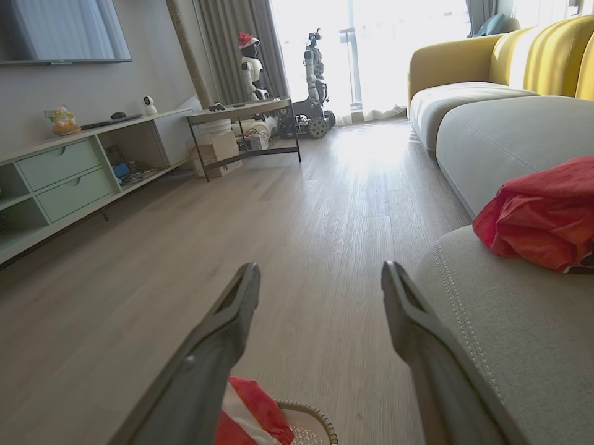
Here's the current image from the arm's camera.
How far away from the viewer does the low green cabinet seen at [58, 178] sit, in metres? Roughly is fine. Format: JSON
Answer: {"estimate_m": 1.5}
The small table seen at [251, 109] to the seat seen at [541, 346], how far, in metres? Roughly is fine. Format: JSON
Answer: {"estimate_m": 2.1}
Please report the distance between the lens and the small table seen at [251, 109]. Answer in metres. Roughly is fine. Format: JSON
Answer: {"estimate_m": 2.1}
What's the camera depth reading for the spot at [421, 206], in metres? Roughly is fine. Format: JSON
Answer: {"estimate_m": 1.3}
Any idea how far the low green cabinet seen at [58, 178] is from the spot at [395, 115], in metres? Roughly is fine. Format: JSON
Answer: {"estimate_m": 3.3}
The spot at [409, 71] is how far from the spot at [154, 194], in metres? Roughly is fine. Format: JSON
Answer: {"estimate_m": 2.3}
